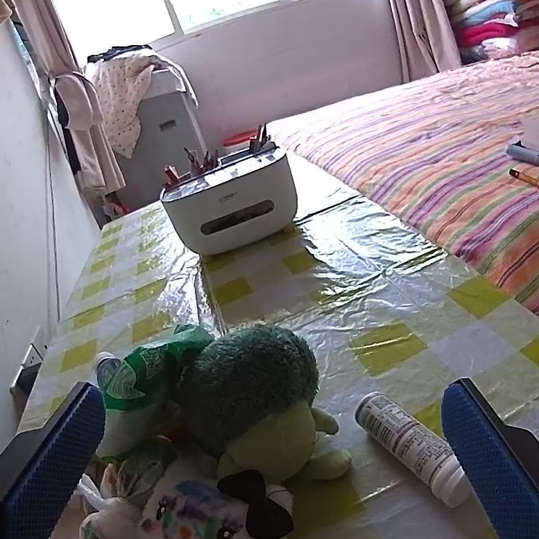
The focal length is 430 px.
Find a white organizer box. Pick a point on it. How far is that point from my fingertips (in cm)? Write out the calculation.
Where the fingertips would meet: pixel (270, 383), depth ≈ 13.1 cm
White organizer box: pixel (228, 205), depth ≈ 61.1 cm
Forward = object depth - fingertip depth = 61.1 - 13.1 = 48.0 cm
Right of the fingertips ≈ -6.1 cm
Down from the fingertips ≈ -13.0 cm
Straight-line distance = √(forward² + right² + down²) = √(48.0² + (-6.1)² + (-13.0)²) = 50.1 cm
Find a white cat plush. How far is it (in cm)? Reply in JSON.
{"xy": [214, 531], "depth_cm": 21.1}
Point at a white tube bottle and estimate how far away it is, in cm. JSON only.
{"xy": [412, 448], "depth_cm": 23.9}
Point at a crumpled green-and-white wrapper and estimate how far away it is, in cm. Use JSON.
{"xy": [138, 372], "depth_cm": 22.7}
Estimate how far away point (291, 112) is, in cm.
280.9
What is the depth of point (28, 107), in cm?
133.4
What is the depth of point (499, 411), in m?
0.26
